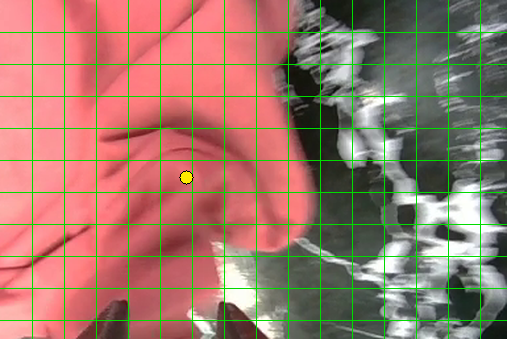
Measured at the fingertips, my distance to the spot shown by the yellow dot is 3 in.
